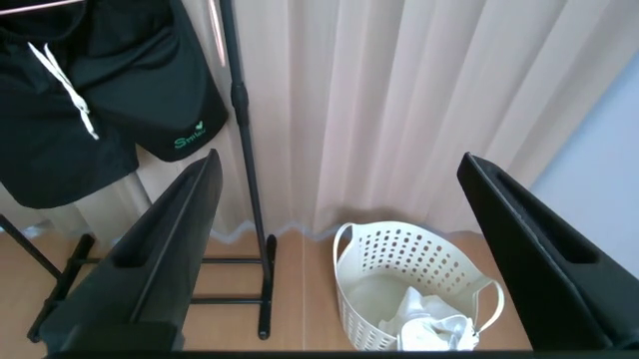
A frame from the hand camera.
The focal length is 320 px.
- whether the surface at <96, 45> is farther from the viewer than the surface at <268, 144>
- nope
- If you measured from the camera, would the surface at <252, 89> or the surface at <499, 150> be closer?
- the surface at <252, 89>
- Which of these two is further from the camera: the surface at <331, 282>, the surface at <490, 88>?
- the surface at <331, 282>
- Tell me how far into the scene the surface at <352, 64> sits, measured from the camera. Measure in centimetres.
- 85.0 centimetres
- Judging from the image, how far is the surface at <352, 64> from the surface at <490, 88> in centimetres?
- 40.8 centimetres
